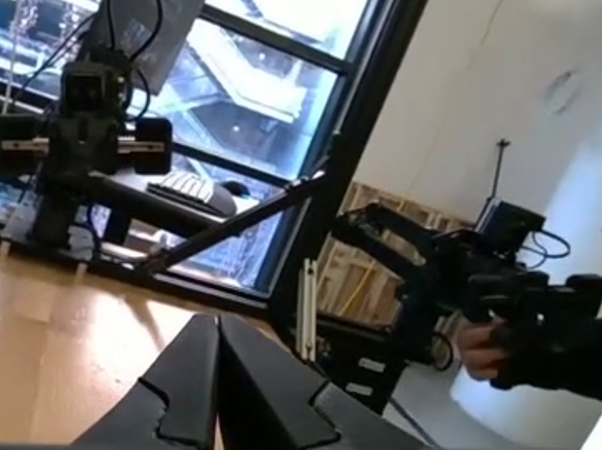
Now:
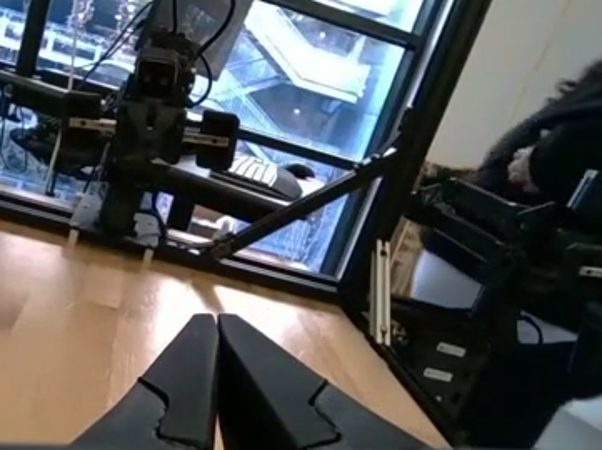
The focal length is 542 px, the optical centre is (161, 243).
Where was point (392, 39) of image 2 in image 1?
[326, 64]
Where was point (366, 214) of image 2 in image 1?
[295, 233]
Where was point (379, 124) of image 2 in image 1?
[312, 145]
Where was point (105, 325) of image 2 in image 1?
[34, 340]
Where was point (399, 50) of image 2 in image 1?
[332, 76]
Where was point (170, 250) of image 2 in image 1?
[104, 264]
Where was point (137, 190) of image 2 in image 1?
[72, 203]
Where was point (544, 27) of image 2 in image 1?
[461, 63]
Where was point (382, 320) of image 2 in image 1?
[308, 337]
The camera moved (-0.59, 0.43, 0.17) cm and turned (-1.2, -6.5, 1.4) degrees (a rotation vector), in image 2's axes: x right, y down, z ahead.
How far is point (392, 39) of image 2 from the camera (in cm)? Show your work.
Same point in image 1: (326, 64)
Lens distortion: small
Without the rotation = (326, 64) rotated by (1.2, 6.5, -1.4) degrees = (393, 38)
Parallax in x = 393 − 392 = 1 px, too small to triangulate
Estimated depth ≈ 329.7 cm
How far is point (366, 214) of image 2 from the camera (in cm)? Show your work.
Same point in image 1: (295, 233)
Lens distortion: small
Without the rotation = (295, 233) rotated by (1.2, 6.5, -1.4) degrees = (362, 217)
Parallax in x = 362 − 366 = -4 px, too small to triangulate
Estimated depth ≈ 79.2 cm
